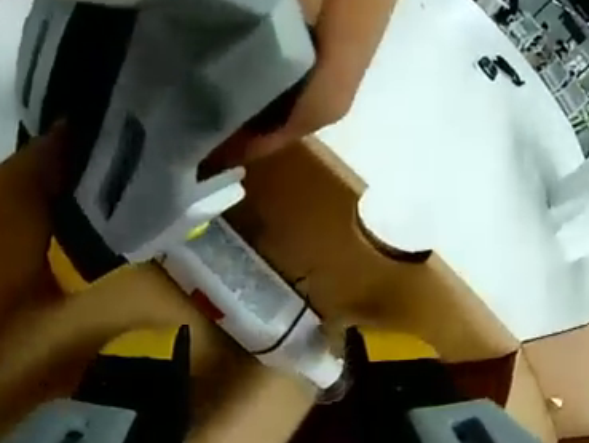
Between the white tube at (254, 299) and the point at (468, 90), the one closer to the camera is the white tube at (254, 299).
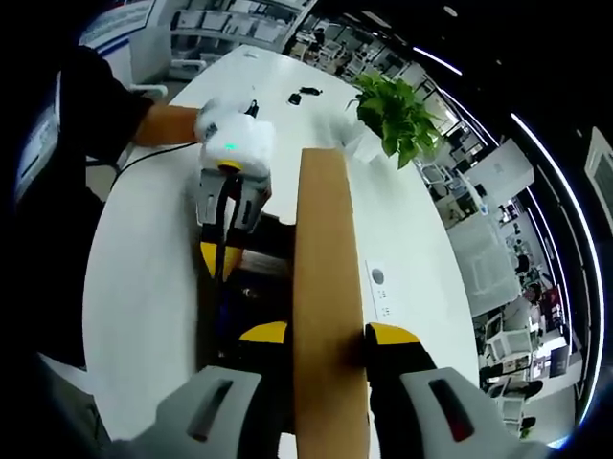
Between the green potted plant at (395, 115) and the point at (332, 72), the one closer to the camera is the green potted plant at (395, 115).
